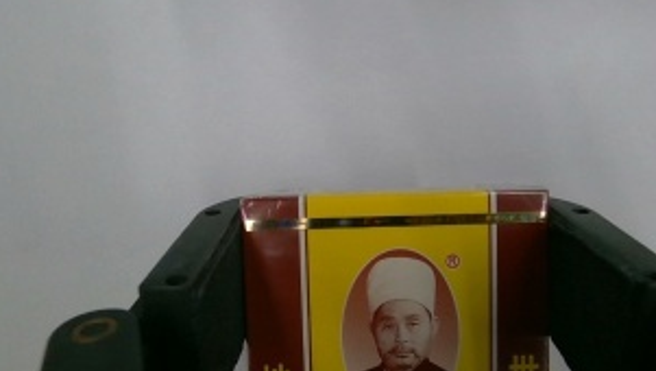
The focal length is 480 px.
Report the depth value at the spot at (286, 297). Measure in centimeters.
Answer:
8.6cm
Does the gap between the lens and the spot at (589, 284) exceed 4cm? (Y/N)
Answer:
Y
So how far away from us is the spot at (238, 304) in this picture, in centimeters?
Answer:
8.4cm
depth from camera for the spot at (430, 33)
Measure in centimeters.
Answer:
15.1cm
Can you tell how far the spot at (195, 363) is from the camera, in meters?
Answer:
0.065m
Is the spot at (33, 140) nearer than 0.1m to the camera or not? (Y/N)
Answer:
N
